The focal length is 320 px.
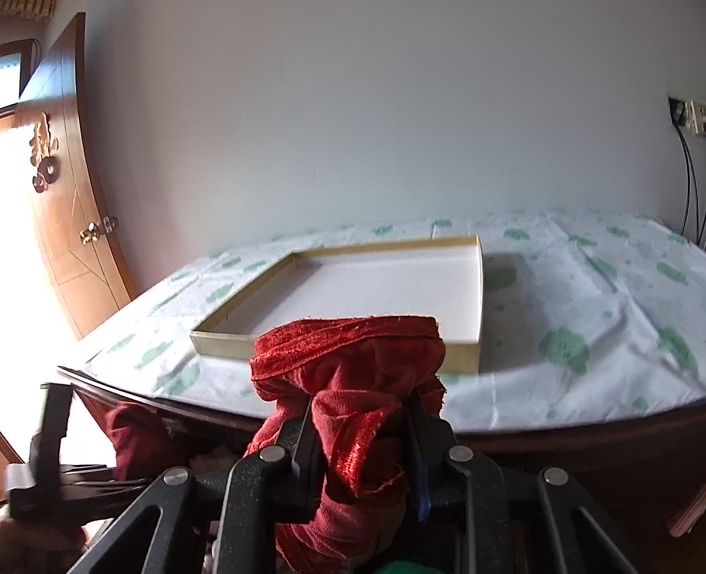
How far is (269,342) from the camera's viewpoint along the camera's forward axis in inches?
4.45

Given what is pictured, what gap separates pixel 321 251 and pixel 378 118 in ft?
1.109

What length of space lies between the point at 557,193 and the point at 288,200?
0.629 m

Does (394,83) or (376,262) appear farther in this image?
(394,83)

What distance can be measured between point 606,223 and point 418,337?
24.07 inches

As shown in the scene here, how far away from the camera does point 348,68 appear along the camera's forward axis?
0.584 meters

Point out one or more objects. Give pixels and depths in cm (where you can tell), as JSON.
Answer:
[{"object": "brighter red crumpled underwear", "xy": [353, 361], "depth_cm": 10.0}, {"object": "wooden door", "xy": [72, 185]}]

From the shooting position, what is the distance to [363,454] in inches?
2.88

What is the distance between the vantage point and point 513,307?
0.291 m

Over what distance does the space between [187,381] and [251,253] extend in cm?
47.0

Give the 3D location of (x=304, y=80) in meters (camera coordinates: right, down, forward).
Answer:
(-0.114, -0.474, 0.619)

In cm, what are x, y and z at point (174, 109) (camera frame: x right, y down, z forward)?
(-51.7, -52.3, 72.3)

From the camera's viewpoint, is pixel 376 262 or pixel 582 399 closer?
pixel 582 399

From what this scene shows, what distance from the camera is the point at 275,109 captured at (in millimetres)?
667

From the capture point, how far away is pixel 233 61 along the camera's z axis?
627mm

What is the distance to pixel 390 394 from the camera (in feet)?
0.321

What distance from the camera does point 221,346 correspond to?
0.308 m

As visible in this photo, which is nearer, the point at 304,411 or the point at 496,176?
the point at 304,411
